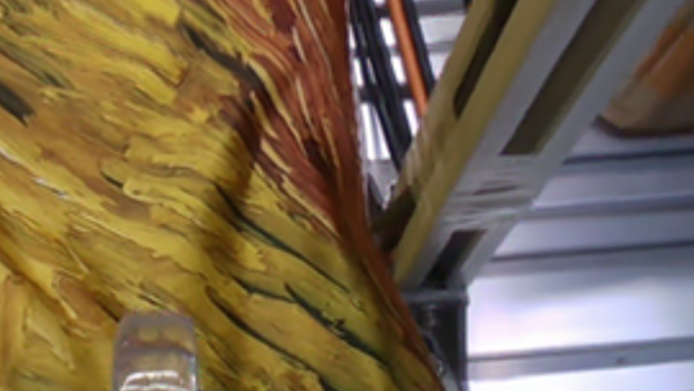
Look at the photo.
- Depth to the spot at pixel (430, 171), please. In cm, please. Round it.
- Estimated at 36 centimeters.
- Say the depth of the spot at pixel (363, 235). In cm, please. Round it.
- Estimated at 45 centimeters.
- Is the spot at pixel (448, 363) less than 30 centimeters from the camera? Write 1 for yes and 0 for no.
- 0
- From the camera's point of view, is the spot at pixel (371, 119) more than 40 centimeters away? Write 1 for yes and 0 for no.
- 1
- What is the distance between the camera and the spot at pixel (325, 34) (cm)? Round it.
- The camera is 51 centimeters from the spot at pixel (325, 34).
